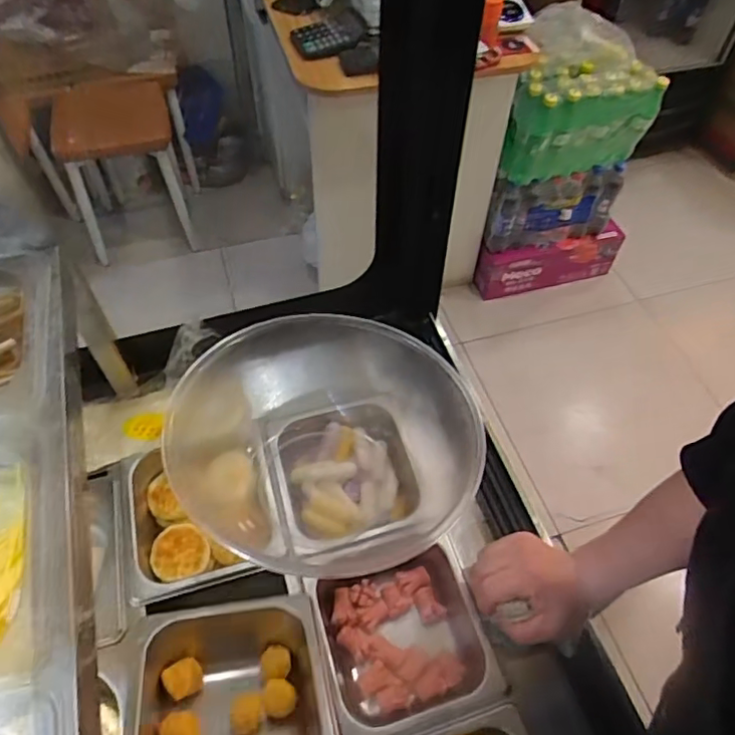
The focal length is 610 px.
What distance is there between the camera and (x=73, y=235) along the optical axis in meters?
1.786

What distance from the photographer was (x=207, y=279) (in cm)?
190.4

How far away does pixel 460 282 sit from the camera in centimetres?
189.0

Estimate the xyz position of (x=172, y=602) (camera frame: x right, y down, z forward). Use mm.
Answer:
(-188, 227, 584)

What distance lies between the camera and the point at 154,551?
632 mm

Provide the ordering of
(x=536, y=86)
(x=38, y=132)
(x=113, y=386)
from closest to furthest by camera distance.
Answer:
(x=113, y=386), (x=536, y=86), (x=38, y=132)

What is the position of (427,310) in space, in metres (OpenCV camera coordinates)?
(0.076, -0.072, 0.768)

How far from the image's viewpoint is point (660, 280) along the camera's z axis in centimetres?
190.7

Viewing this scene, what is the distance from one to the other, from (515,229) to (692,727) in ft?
4.402

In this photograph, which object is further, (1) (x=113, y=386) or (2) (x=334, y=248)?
(2) (x=334, y=248)

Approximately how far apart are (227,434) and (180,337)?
0.123 metres

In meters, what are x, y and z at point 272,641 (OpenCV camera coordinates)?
(-0.090, 0.260, 0.575)

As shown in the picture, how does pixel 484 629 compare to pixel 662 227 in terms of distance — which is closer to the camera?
pixel 484 629

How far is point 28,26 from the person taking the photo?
1.537 meters

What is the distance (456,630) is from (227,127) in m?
1.933

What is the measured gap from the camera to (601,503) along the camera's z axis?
1.443 meters

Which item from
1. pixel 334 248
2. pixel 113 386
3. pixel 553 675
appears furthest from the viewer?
pixel 334 248

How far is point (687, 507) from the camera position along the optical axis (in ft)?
1.686

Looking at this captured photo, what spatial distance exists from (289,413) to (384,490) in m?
0.141

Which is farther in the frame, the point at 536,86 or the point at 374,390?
the point at 536,86

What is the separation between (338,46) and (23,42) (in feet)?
3.057

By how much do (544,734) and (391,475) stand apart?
0.919ft

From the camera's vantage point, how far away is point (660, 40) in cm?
209.1
